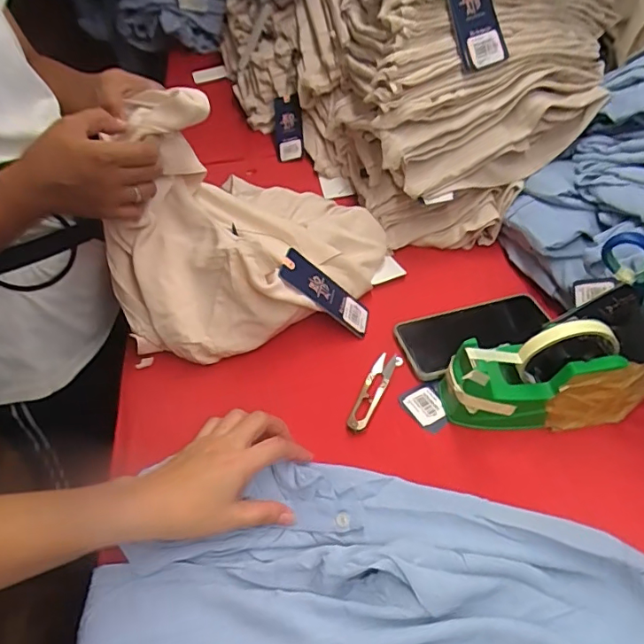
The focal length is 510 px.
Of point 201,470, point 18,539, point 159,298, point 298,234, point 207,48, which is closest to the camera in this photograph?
point 18,539

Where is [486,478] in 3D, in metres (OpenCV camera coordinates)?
(0.150, 0.143, 0.475)

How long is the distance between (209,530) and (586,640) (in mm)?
274

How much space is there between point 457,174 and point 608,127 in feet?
0.589

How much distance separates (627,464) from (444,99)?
41.5 centimetres

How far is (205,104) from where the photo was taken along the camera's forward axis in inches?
18.73

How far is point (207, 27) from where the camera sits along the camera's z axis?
107.5cm

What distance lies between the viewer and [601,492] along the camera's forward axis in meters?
0.447

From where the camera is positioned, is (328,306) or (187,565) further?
(328,306)

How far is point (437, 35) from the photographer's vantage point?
0.576 metres

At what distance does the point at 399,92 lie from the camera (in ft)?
1.872

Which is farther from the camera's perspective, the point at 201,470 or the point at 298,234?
the point at 298,234

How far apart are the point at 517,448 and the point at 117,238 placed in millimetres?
436

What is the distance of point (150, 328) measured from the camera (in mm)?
520

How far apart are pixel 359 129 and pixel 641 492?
51.2cm

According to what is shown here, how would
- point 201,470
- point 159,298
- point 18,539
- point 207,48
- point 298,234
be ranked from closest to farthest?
point 18,539 → point 201,470 → point 159,298 → point 298,234 → point 207,48

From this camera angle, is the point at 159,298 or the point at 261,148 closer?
the point at 159,298

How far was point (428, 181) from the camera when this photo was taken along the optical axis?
598 mm

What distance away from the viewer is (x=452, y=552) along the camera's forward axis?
1.268 feet

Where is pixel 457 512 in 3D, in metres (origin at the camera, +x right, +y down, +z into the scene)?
(0.107, 0.151, 0.410)

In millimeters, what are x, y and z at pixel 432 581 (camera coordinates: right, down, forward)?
(79, 187, 371)

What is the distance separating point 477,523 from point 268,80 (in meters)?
0.739

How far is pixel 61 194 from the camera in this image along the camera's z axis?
42.4 centimetres
